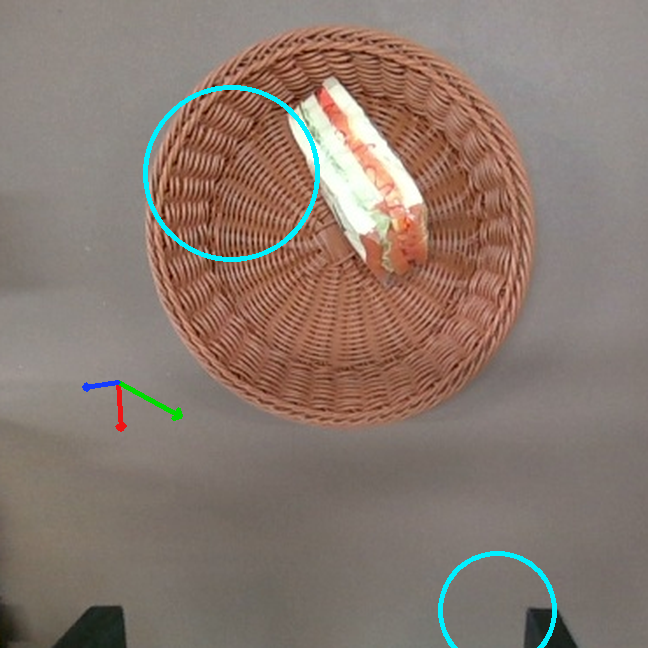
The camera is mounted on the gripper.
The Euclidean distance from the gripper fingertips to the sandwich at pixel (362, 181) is 34.1 cm.
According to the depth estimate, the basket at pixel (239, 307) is 56.9 cm from the camera.
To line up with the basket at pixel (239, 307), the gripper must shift left.
